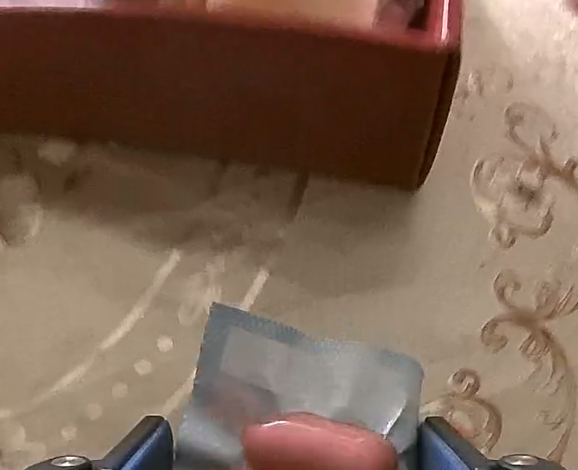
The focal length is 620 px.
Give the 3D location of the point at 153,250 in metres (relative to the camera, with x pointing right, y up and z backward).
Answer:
(-0.046, -0.005, -0.206)

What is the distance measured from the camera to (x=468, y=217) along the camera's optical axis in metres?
0.21

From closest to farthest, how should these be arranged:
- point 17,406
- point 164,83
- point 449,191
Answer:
point 17,406, point 164,83, point 449,191

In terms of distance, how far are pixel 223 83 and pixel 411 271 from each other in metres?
0.09

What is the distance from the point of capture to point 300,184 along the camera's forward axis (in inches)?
8.66

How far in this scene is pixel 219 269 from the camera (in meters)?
0.20

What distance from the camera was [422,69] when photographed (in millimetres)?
169

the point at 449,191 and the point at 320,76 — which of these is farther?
the point at 449,191

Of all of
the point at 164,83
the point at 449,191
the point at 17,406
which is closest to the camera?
the point at 17,406

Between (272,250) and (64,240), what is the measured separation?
73 millimetres

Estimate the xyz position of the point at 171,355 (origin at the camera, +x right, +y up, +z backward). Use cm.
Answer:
(-3.6, -3.6, -18.6)

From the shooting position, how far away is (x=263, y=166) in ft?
0.73

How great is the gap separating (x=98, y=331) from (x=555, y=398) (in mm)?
146

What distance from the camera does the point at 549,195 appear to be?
0.22 metres

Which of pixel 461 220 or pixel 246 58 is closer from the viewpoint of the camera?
pixel 246 58

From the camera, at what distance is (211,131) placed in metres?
0.21

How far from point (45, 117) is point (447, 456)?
189 millimetres

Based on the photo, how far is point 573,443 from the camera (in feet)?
0.55

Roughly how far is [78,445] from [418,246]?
0.413ft

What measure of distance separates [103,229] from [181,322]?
4.7 cm

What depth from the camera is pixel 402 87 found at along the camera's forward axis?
0.579 feet

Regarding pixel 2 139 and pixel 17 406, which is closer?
pixel 17 406

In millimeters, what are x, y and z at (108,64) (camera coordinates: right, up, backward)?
(-59, 56, -194)
